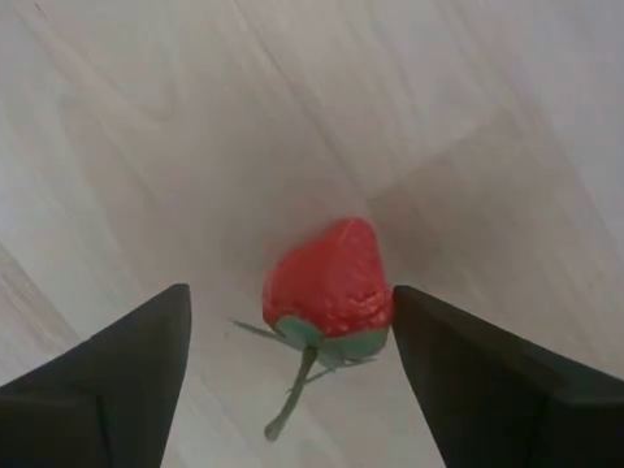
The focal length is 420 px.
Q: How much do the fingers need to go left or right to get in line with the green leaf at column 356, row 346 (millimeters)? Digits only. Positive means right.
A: +11
